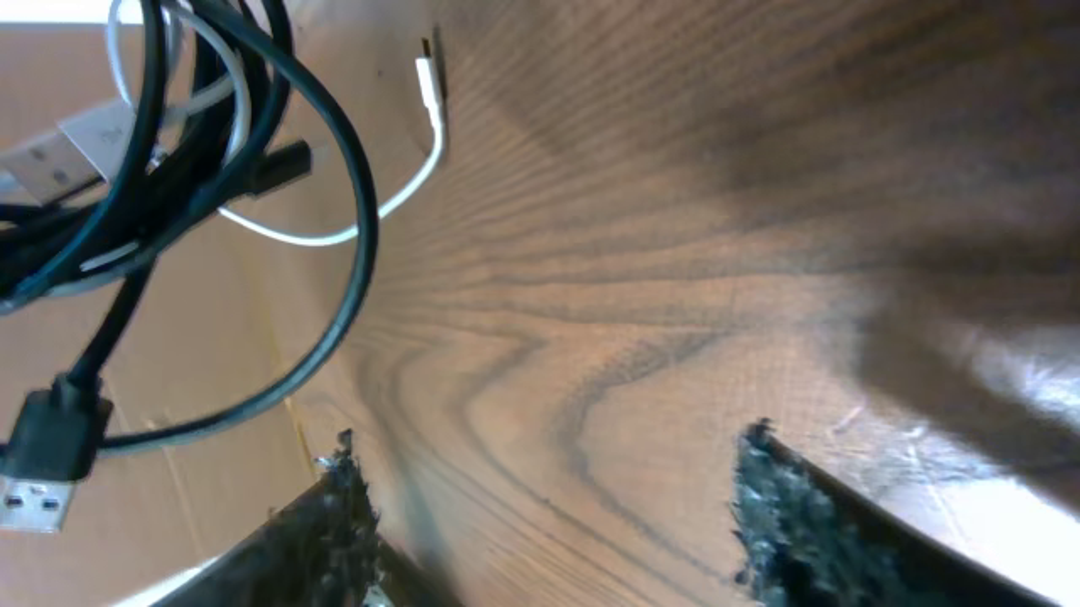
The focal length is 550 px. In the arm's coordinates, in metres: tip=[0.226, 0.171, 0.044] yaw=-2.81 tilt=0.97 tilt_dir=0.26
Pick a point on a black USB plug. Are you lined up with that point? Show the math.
Black USB plug: at (61, 422)
Where the gripper would land if lowered straight down: (743, 402)
Offset right in the image ≈ -0.076 m
Offset up in the image ≈ 0.000 m
Image right, in the arm's axes = (cos(yaw), sin(yaw)) = (cos(-2.81), sin(-2.81)) = (-0.946, -0.326)
Image up, in the arm's axes = (-sin(yaw), cos(yaw)) = (0.326, -0.946)
Move = offset right · image right + offset up · image up = -0.076 · (-0.946, -0.326) + 0.000 · (0.326, -0.946) = (0.072, 0.025) m
New position = tip + move = (0.226, 0.171) + (0.072, 0.025) = (0.298, 0.196) m
Distance to move = √(0.072² + 0.025²) = 0.076 m
Lined up (within 0.02 m)? 0.076 ≥ 0.02, so no
